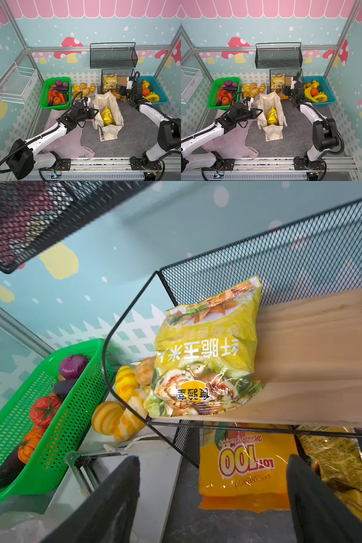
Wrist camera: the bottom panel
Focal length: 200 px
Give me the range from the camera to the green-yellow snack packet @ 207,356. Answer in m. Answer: Around 0.185 m.
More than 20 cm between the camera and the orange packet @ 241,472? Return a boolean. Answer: true
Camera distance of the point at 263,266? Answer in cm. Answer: It's roughly 30.1 cm from the lens.
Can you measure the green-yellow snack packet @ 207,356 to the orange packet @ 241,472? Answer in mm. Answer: About 149 mm.
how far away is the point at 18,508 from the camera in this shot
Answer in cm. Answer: Maybe 50.5 cm.
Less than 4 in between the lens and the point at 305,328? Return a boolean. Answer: false
